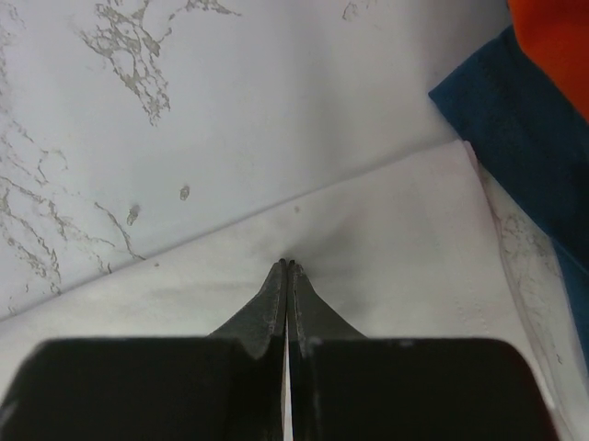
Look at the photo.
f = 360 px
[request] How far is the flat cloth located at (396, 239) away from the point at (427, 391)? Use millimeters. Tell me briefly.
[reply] Approximately 119 mm.
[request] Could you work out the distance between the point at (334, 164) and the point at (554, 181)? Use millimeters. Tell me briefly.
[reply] Estimated: 80 mm.
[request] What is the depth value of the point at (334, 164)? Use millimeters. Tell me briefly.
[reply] Approximately 145 mm.
